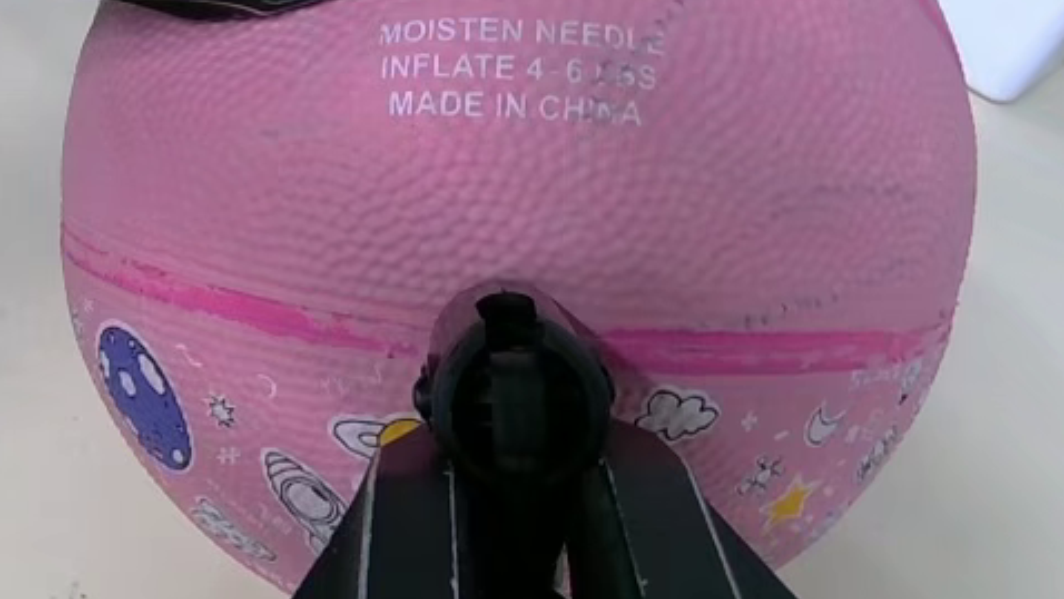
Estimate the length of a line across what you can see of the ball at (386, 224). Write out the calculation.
Physical size ~ 13.0 cm
Endpoints: (63, 224), (969, 224)
Size in pixels = 969 - 63 = 906 px
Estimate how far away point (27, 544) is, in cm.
22.2
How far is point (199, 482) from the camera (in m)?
0.125
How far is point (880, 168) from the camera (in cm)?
10.4
